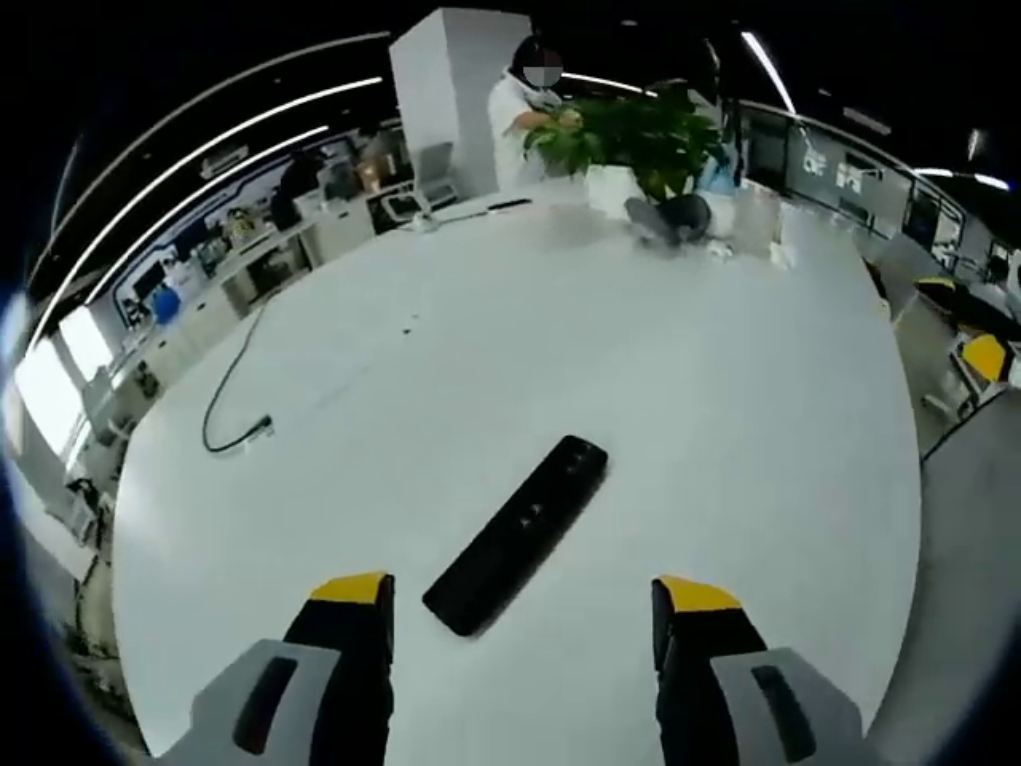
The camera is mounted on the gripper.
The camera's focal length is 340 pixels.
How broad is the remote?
About 0.042 m

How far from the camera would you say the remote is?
About 0.195 m

